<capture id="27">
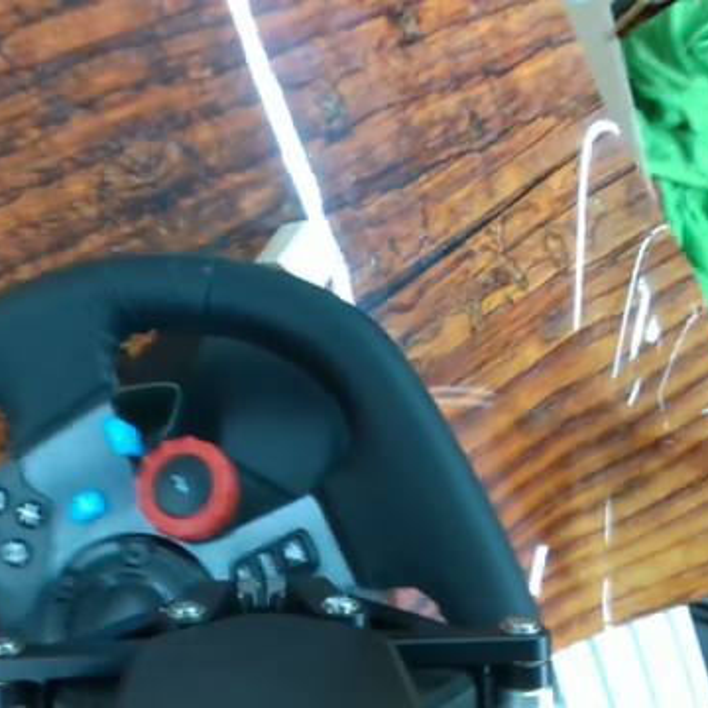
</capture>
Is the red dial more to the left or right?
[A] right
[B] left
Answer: B
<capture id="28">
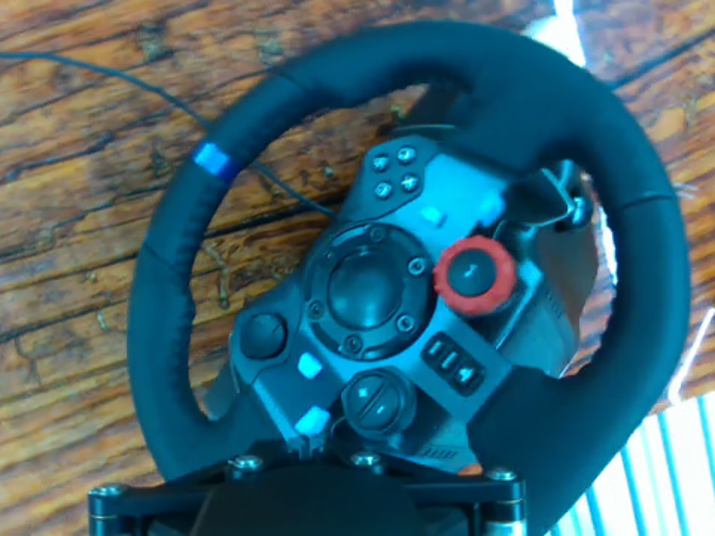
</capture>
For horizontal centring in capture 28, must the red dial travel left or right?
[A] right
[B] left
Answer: B
